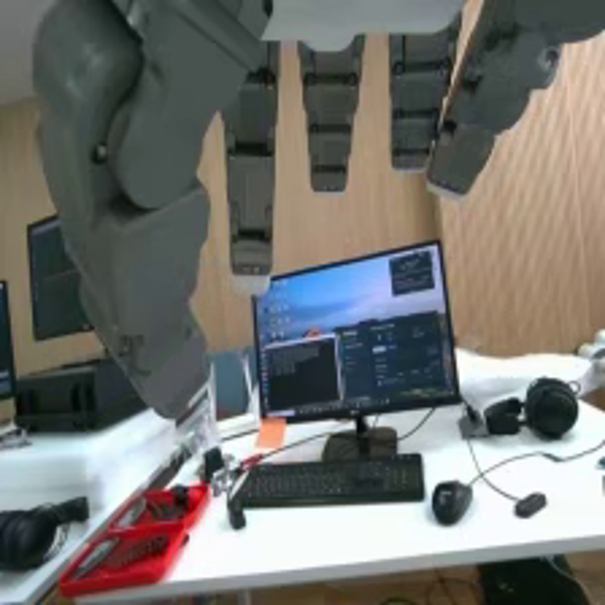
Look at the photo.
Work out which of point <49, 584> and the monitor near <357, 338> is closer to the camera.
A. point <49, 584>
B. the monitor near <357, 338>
A
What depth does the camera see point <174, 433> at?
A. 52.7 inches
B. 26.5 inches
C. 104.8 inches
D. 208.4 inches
A
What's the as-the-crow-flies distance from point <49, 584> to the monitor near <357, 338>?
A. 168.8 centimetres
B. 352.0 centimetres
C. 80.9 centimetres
C
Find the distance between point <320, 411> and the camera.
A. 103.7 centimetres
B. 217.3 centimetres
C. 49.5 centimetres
A
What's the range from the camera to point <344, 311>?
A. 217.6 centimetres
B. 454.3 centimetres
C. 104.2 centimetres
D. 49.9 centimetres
C
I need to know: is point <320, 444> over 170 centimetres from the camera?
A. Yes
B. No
B
